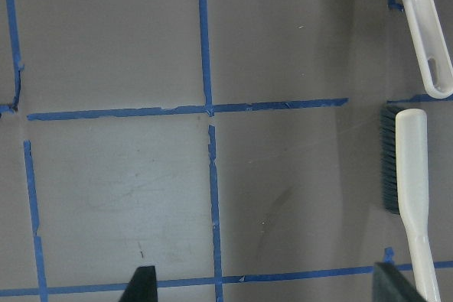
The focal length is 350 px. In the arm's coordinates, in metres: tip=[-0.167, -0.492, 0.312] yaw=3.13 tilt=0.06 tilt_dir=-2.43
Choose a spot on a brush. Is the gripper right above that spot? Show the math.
Brush: at (403, 126)
Spot straight below the gripper: (234, 172)
Gap right in the picture ~ 0.199 m
Gap up in the picture ~ 0.058 m
Picture right, in the arm's axes = (cos(yaw), sin(yaw)) = (cos(3.13), sin(3.13)) = (-1.000, 0.012)
Picture up, in the arm's axes = (-sin(yaw), cos(yaw)) = (-0.012, -1.000)
Move = gap right * picture right + gap up * picture up = 0.199 * (-1.000, 0.012) + 0.058 * (-0.012, -1.000) = (-0.200, -0.056) m
New position = tip + move = (-0.167, -0.492) + (-0.200, -0.056) = (-0.367, -0.548) m
Length of the move = sqrt((-0.200)**2 + (-0.056)**2) = 0.208 m
Lined up (within 0.02 m)? 0.208 >= 0.02, so no
